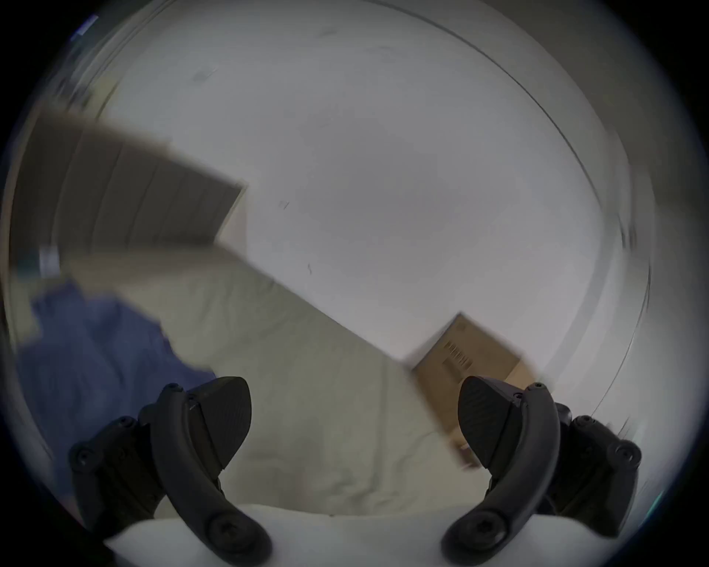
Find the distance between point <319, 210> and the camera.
Point <319, 210> is at a depth of 109.7 cm.

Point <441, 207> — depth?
The distance from the camera to point <441, 207> is 112.7 cm.

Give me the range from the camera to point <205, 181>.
The scene depth at point <205, 181> is 66.9 cm.

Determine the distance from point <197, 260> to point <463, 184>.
The distance from point <197, 260> to point <463, 184> is 147.7 cm.

